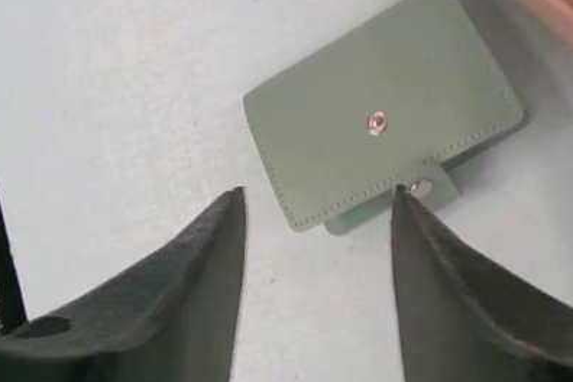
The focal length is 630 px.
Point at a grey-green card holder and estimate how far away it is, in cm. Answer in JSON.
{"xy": [397, 100], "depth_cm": 25.8}
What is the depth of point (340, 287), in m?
0.290
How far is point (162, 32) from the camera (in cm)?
31.1
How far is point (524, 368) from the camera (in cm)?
5.1
